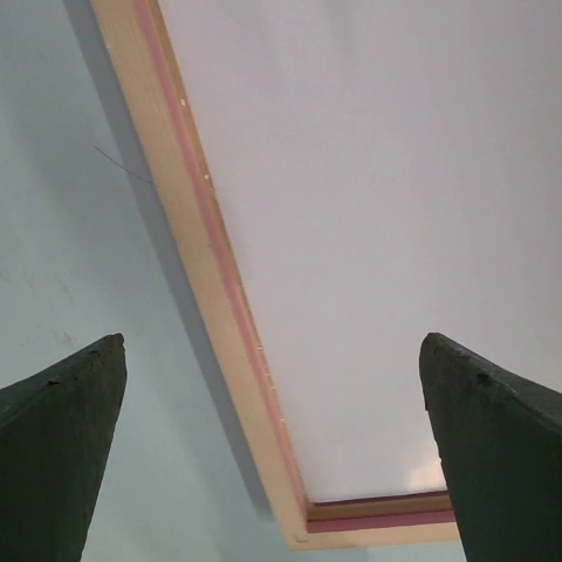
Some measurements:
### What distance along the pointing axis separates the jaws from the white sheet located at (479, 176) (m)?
0.082

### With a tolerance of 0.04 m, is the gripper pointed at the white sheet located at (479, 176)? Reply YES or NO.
NO

